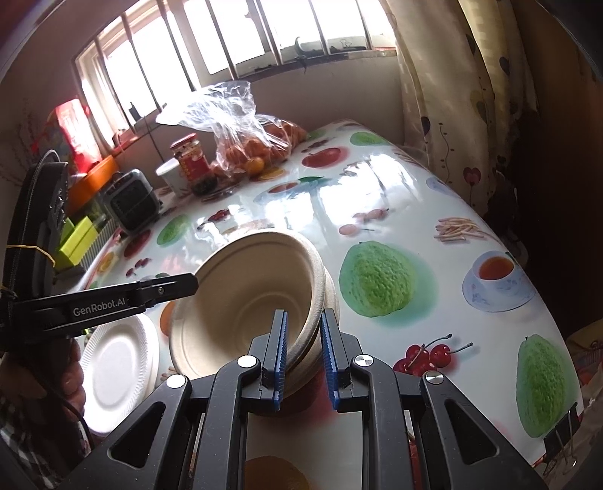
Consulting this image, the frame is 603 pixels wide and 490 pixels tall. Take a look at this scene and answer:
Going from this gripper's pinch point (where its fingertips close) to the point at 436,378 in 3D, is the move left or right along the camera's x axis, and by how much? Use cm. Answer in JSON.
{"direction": "right", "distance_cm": 4.7}

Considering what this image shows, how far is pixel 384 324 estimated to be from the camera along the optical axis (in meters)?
0.18

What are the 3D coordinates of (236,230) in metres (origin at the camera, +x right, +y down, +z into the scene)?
(-0.096, -0.039, 0.335)

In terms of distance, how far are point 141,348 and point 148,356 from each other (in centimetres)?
2.8

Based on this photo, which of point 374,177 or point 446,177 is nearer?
point 374,177

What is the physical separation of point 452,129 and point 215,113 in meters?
0.53

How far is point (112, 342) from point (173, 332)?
18.0cm

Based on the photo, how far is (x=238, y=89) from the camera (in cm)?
43.3

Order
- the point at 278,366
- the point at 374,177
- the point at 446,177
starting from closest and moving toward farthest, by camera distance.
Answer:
1. the point at 278,366
2. the point at 374,177
3. the point at 446,177

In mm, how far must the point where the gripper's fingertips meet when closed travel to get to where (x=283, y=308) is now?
54

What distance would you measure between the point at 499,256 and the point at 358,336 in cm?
17.0

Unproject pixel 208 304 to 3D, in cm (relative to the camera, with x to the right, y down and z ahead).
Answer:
(-7.9, 4.2, 18.5)

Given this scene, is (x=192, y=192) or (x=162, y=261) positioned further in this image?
(x=192, y=192)

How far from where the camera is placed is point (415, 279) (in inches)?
7.71

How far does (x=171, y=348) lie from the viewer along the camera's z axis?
5.64 inches

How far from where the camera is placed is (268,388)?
71 millimetres

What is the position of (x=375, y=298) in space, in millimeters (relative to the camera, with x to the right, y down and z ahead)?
(67, 38, 199)

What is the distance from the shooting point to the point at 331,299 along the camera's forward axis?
135mm

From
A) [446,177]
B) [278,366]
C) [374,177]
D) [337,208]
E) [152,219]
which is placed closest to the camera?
[278,366]

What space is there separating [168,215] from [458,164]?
0.66 metres

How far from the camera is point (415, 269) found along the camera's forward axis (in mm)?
204

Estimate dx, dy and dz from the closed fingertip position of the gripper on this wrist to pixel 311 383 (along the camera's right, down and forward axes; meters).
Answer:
(0.007, 0.063, 0.032)

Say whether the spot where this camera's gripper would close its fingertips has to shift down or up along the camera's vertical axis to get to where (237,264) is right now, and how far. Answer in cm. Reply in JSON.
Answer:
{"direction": "up", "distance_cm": 3.0}

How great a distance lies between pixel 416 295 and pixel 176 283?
7.77 inches

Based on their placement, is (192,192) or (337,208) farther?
(192,192)

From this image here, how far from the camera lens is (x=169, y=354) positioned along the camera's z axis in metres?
0.21

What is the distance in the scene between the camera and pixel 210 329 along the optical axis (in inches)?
6.95
